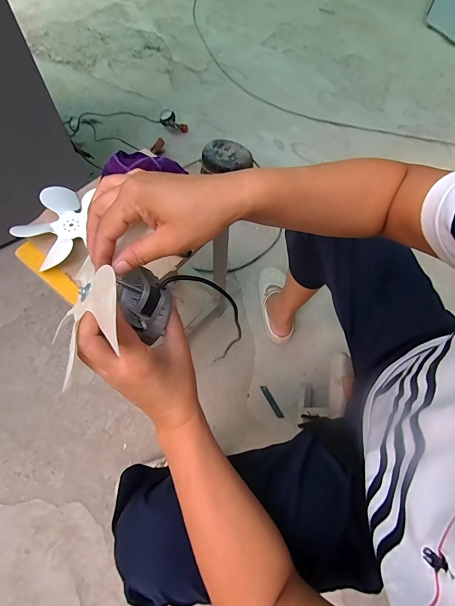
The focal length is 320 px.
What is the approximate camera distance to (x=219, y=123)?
1.40m

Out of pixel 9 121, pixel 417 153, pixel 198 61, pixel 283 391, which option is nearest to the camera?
pixel 283 391

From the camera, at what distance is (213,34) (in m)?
1.64

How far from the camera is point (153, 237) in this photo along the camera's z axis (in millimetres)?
265

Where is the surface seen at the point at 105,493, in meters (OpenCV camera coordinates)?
(-0.296, 0.463, 0.768)

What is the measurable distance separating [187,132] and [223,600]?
1498 millimetres

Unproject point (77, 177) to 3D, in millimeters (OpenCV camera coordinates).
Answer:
(-577, -484, 1216)

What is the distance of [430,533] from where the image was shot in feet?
0.74

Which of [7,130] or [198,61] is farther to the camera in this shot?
[198,61]

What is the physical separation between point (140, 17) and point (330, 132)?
1267 millimetres

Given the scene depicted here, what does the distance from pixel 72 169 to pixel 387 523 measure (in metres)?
1.37

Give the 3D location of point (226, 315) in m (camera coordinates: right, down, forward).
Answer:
(-0.004, 0.037, 0.945)

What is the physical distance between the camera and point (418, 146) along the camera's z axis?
1294 millimetres

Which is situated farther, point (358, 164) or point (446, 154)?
point (446, 154)

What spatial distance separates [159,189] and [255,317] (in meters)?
0.72

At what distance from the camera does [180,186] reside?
10.00 inches

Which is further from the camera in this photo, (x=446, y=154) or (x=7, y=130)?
(x=446, y=154)

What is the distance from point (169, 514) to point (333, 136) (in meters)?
1.48

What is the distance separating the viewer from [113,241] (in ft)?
0.88

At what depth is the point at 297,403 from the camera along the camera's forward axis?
0.87 m

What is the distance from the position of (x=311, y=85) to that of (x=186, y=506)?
1.77 m

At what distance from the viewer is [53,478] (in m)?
0.78

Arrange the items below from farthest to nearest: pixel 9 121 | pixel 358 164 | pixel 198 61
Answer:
pixel 198 61, pixel 9 121, pixel 358 164
